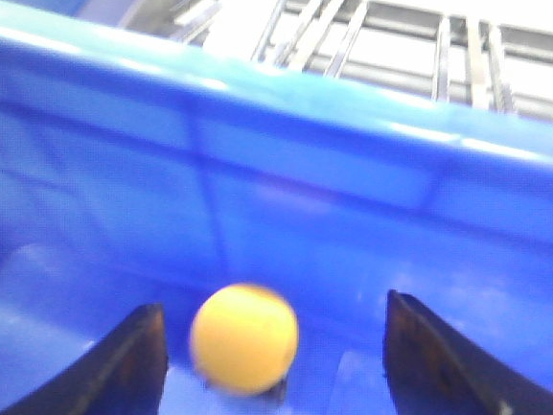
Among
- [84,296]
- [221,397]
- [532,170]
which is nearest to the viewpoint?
[532,170]

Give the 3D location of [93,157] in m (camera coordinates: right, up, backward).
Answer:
(-0.066, 0.018, -0.168)

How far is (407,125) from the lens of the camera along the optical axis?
0.383 ft

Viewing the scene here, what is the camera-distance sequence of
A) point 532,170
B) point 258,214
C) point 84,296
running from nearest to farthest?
point 532,170, point 258,214, point 84,296

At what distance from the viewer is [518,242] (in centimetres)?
13.7

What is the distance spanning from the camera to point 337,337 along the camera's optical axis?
0.246 m

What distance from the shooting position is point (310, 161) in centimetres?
13.3

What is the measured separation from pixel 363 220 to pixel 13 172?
0.487ft

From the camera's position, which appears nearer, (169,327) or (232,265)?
(232,265)

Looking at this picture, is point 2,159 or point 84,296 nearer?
point 2,159

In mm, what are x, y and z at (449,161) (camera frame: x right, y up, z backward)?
(43, 11, -118)

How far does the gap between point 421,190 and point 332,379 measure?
0.140 metres

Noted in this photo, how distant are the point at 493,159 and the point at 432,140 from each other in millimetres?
15

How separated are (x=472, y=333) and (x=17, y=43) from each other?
0.192 meters

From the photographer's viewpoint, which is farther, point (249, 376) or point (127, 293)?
point (127, 293)

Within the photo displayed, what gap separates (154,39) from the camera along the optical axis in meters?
0.131

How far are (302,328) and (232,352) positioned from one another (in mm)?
85

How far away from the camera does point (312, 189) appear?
0.471 ft

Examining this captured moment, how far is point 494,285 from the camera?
160 mm

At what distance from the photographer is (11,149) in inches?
7.14

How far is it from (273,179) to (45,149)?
90 mm

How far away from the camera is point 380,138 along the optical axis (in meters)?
0.118

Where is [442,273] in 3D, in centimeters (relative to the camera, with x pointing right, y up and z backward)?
(5.7, -2.3, -16.4)
